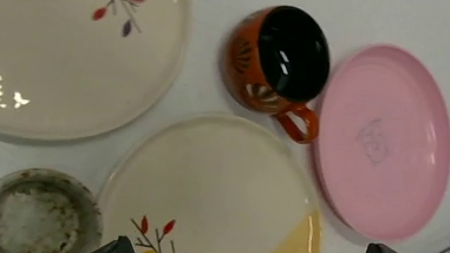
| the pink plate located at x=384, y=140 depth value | 49.3 centimetres |
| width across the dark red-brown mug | 8.1 centimetres |
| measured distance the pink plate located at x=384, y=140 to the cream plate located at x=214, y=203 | 21.5 centimetres |
